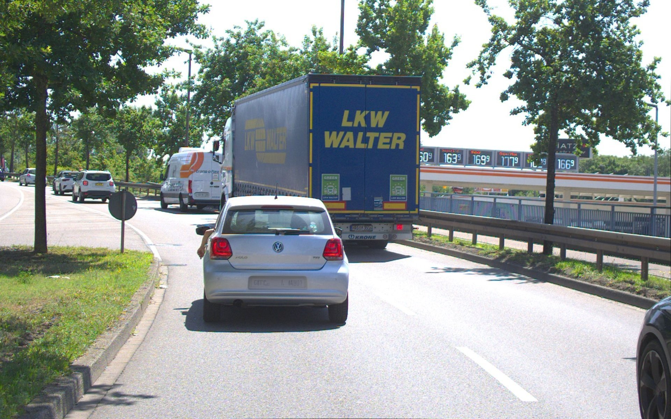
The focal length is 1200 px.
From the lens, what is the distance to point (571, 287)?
19.1 metres

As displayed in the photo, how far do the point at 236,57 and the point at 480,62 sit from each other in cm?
3494

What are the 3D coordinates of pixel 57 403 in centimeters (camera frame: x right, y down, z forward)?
(-181, 129, 785)

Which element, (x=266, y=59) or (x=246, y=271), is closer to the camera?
(x=246, y=271)

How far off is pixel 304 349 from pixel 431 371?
5.74 feet

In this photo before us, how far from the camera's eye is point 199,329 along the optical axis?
13099 millimetres

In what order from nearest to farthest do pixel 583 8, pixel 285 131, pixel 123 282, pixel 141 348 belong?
pixel 141 348 → pixel 123 282 → pixel 583 8 → pixel 285 131

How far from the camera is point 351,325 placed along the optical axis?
1338cm

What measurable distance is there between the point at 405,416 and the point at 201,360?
3.06 meters

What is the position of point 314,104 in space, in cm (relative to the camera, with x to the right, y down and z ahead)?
(-43, -222, 2670)

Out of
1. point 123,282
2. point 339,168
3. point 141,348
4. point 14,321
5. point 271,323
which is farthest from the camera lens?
point 339,168

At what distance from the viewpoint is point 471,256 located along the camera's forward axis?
26061mm

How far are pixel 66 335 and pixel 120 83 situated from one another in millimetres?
11008

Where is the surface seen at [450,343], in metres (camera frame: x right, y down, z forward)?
(1.19, 1.39, 12.17)

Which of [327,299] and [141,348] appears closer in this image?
[141,348]

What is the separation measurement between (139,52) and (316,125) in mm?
5476

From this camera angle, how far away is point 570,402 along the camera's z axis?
351 inches

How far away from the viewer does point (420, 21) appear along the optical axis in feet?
113

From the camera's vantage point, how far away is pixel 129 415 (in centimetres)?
820

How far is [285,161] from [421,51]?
6135mm

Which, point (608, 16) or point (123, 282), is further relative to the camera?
point (608, 16)

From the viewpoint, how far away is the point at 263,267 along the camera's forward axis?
1301 cm

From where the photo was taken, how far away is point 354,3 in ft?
141
